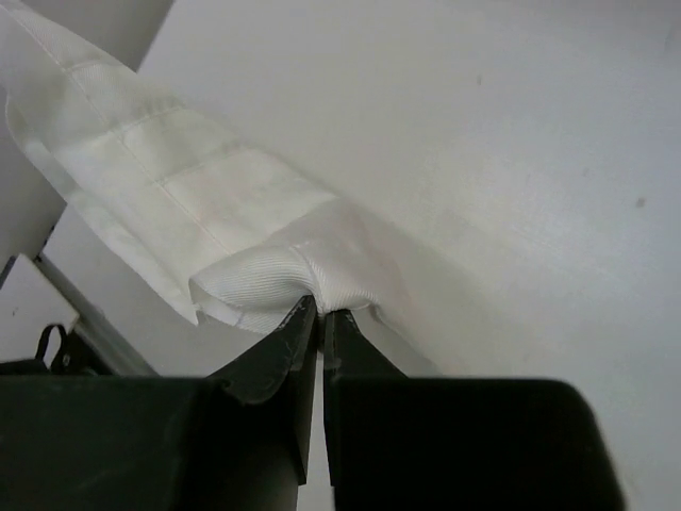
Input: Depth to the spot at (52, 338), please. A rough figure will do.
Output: Roughly 66 cm
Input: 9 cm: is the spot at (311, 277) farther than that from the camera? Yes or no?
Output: Yes
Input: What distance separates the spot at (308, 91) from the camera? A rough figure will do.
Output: Roughly 55 cm
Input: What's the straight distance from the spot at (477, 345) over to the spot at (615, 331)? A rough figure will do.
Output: Roughly 13 cm
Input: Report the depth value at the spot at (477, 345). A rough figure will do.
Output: Roughly 43 cm
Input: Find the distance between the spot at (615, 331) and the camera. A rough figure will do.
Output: Roughly 39 cm
